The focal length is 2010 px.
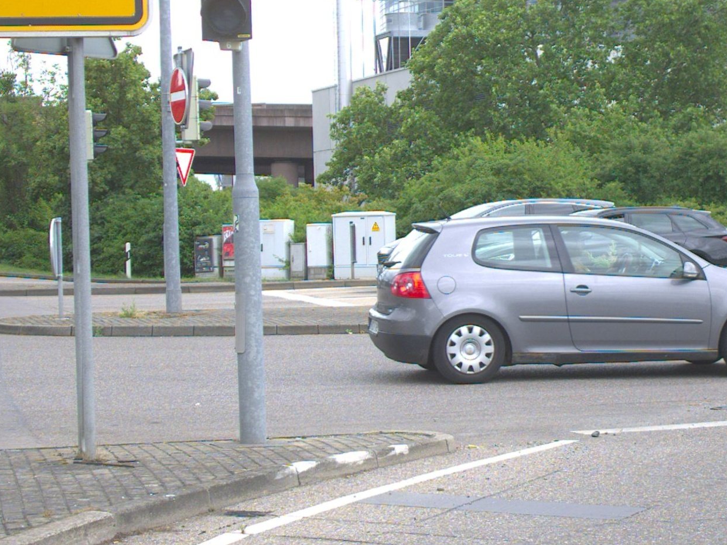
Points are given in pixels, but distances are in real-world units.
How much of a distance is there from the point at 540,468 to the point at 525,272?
5552mm

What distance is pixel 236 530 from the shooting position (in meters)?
9.40

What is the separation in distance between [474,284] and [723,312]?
224 cm

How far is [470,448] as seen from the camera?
1295cm

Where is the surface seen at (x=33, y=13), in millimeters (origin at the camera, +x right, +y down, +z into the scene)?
(-1817, -1420, 11079)

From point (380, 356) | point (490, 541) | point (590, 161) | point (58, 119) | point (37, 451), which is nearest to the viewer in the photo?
point (490, 541)

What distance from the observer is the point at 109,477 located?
10682mm

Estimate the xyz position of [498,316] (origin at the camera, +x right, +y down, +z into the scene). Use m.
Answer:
(1.16, 0.38, 17.25)

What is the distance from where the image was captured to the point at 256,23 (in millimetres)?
11824

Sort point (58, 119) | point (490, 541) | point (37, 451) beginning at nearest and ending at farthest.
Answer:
point (490, 541) → point (37, 451) → point (58, 119)

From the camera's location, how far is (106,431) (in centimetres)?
1427

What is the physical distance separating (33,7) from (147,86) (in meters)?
47.0

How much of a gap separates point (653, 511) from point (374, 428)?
4.54 m

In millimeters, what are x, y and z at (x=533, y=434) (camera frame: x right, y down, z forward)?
(1176, 1115, 13896)

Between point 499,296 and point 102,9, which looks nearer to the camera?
point 102,9

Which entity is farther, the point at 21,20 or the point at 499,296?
the point at 499,296

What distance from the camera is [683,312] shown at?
17452 millimetres

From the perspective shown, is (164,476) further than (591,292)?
No

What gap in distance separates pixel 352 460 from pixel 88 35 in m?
2.80

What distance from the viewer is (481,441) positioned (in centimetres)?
1357

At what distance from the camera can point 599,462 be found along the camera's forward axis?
12.3 m

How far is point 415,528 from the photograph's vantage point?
9470 mm

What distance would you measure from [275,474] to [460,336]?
6.86 m
